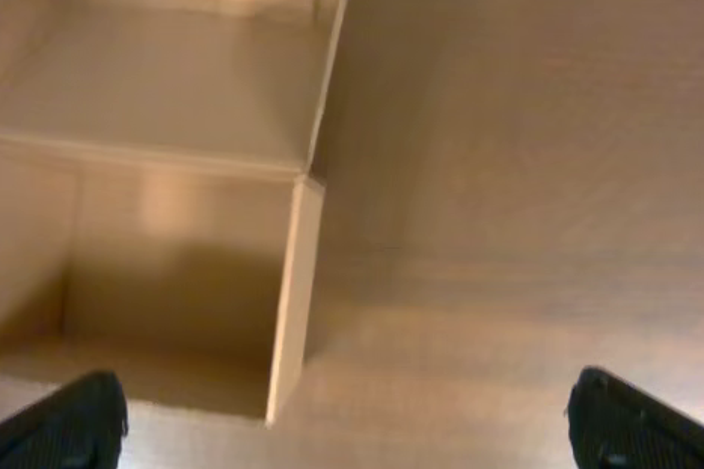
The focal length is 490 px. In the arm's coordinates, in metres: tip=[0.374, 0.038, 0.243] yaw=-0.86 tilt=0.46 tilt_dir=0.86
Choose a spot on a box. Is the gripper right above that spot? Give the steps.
Box: at (125, 73)
Spot straight below the gripper: (380, 267)
Offset right in the image ≈ -0.157 m
Offset up in the image ≈ 0.123 m
Image right, in the arm's axes = (cos(yaw), sin(yaw)) = (cos(-0.86), sin(-0.86)) = (0.652, -0.758)
Image up, in the arm's axes = (-sin(yaw), cos(yaw)) = (0.758, 0.652)
Move = offset right × image right + offset up × image up = -0.157 × (0.652, -0.758) + 0.123 × (0.758, 0.652) = (-0.009, 0.199) m
Goal = tip + move = (0.374, 0.038) + (-0.009, 0.199) = (0.365, 0.237) m
Distance to move = √((-0.009)² + 0.199²) = 0.199 m
Lined up (within 0.02 m)? 0.199 ≥ 0.02, so no
